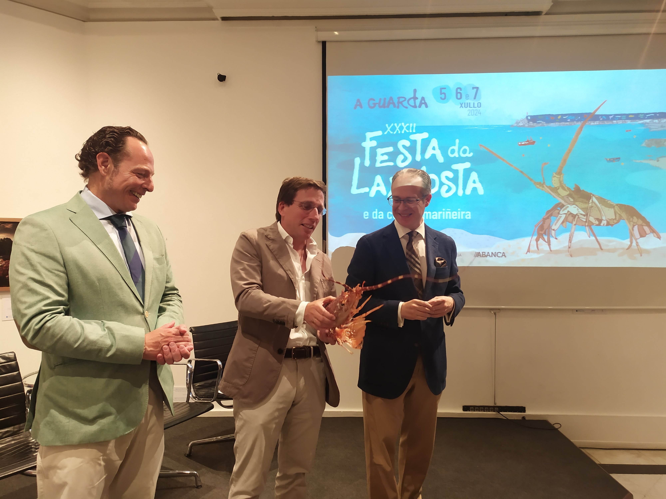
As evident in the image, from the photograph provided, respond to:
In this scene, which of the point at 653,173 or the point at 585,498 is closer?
the point at 585,498

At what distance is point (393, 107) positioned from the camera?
3.80m

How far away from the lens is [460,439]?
3.42 metres

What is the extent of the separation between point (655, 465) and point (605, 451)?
0.36m

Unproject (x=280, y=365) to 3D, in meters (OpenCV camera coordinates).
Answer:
(-0.23, 0.52, 1.82)

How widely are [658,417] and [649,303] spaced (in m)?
1.02

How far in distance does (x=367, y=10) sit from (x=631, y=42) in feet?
7.96

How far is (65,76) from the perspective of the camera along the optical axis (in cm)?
380

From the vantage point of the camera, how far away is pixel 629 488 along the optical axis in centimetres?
293

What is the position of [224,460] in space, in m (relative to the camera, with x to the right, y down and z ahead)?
(-0.81, 1.58, 3.05)

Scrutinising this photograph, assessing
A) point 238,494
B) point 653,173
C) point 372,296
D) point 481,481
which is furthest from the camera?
point 653,173

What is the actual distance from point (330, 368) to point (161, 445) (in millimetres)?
811

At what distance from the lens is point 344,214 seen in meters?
3.83

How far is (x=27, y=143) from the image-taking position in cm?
357

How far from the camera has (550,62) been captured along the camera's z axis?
3.74 meters

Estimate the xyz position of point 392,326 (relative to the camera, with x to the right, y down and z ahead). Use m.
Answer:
(0.30, 0.39, 2.07)

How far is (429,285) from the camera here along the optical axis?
2207 mm

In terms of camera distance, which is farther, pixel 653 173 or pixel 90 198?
pixel 653 173

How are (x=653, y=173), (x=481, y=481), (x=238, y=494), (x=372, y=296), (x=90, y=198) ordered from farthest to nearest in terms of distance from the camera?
(x=653, y=173) > (x=481, y=481) > (x=372, y=296) > (x=238, y=494) > (x=90, y=198)

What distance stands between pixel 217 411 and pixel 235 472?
7.53 ft

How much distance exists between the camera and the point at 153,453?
60.0 inches

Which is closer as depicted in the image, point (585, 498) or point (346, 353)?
point (585, 498)

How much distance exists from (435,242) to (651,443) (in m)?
3.20
